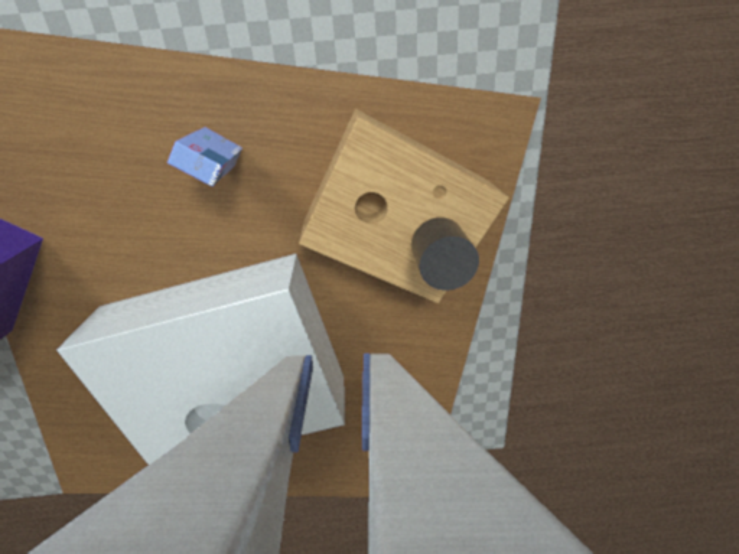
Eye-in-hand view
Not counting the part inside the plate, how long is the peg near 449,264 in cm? 3.4
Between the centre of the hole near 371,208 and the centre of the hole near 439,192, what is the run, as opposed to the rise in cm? 4.5
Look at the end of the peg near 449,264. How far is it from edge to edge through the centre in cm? 3.7
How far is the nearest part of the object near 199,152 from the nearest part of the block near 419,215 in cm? 6.0
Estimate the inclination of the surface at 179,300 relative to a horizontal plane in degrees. 90
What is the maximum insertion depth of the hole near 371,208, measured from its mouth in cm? 2.0
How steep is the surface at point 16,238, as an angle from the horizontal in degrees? 90
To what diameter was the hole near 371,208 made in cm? 2.2
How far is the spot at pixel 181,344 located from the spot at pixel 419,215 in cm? 19.2
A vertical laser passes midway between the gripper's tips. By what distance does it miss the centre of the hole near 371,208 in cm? 2.6
